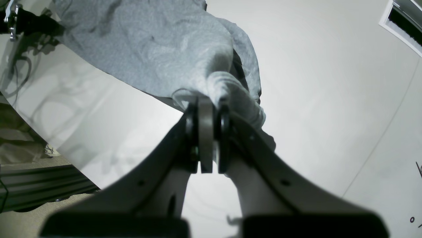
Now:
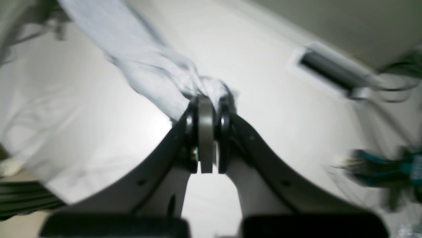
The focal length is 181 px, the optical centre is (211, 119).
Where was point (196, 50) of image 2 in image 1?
[238, 11]
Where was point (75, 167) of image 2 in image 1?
[107, 153]
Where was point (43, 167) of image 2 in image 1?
[76, 152]
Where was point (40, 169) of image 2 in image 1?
[74, 154]
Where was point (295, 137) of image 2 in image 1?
[377, 123]
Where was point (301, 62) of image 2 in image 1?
[389, 18]
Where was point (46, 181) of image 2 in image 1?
[80, 167]
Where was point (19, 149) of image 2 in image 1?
[54, 134]
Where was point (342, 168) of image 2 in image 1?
out of view
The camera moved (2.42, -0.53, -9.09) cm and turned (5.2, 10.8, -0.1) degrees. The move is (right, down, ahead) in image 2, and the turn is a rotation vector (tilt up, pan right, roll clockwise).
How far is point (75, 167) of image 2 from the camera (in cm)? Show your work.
Same point in image 1: (107, 153)
Lens distortion: small
Without the rotation = (107, 153) rotated by (-5.2, -10.8, 0.1) degrees = (52, 176)
Disparity in x = 52 - 75 = -23 px
Pixels from centre = 52 - 211 = -159 px
Depth = (focal length · move right - pixels from centre · move ahead) / disparity = (181 · 2.42 - (-159) · (-9.09)) / (-23) = (438.02 - 1445.31) / (-23) = -1007.29 / (-23) = 43.8 cm
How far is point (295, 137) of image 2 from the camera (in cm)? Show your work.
Same point in image 1: (377, 123)
Lens distortion: small
Without the rotation = (377, 123) rotated by (-5.2, -10.8, 0.1) degrees = (324, 138)
Disparity in x = 324 - 295 = 29 px
Pixels from centre = 324 - 211 = 113 px
Depth = (focal length · move right - pixels from centre · move ahead) / disparity = (181 · 2.42 - 113 · (-9.09)) / 29 = (438.02 - (-1027.17)) / 29 = 1465.19 / 29 = 50.5 cm
